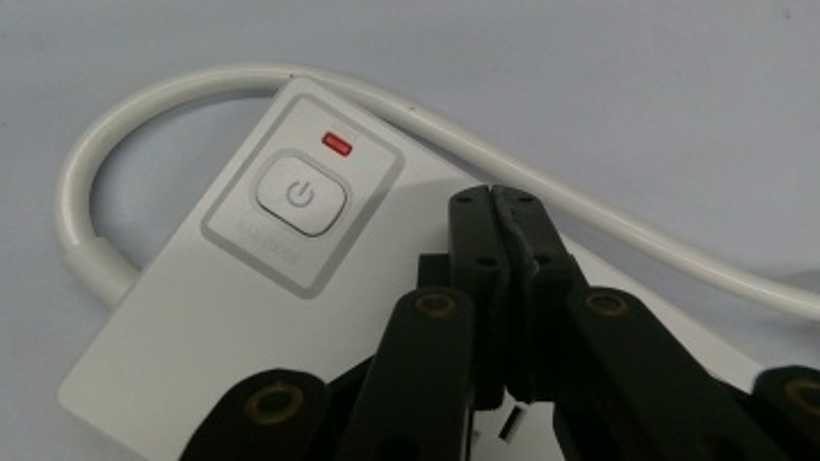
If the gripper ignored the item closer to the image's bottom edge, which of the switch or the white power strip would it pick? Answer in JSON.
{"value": "the switch"}
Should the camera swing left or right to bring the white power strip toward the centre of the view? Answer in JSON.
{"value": "left"}
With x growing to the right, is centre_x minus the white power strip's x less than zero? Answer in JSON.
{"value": "no"}
